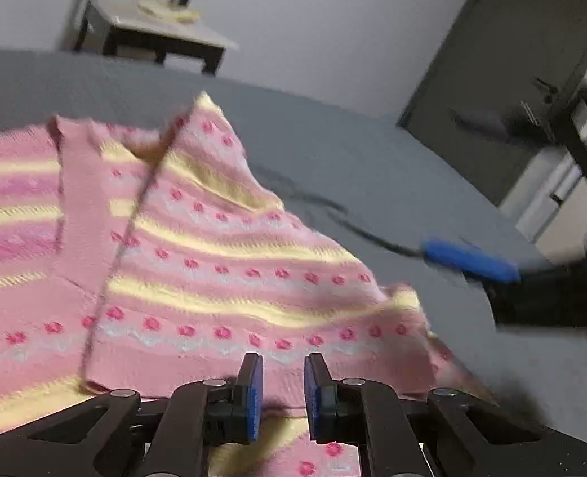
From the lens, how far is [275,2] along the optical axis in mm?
1600

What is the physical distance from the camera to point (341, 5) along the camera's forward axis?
1780mm

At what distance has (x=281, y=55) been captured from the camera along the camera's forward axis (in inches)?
70.72

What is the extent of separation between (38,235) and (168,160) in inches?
3.53

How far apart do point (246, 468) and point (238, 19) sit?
5.745 feet

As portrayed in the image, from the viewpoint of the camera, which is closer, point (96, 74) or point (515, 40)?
point (96, 74)

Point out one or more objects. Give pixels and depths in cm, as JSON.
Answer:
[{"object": "grey bed", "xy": [370, 164], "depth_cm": 48.7}]

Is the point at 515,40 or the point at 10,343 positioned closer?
the point at 10,343

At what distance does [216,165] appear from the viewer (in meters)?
0.239

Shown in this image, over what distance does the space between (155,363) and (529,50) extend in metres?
2.615

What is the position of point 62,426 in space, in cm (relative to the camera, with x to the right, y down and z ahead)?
(-4.8, 3.9, 7.2)

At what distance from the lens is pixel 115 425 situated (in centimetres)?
7.4

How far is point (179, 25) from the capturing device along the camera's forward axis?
1.118 m

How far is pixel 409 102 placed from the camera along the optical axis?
8.361 ft

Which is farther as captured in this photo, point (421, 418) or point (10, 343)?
point (10, 343)

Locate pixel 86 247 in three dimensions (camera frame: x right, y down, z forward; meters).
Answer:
(-0.093, 0.003, 0.174)

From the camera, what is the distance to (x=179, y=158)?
23.5 cm

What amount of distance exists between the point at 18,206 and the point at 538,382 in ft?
1.213
